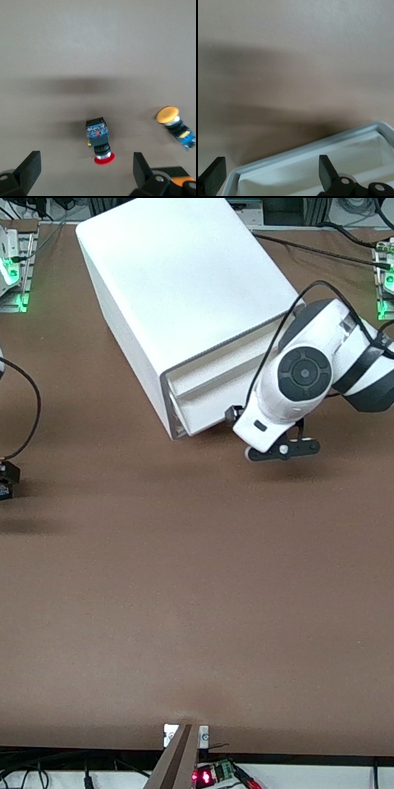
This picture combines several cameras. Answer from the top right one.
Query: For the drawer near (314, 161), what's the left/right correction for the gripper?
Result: 0.062 m to the right or so.
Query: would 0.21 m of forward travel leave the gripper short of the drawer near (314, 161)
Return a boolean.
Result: false
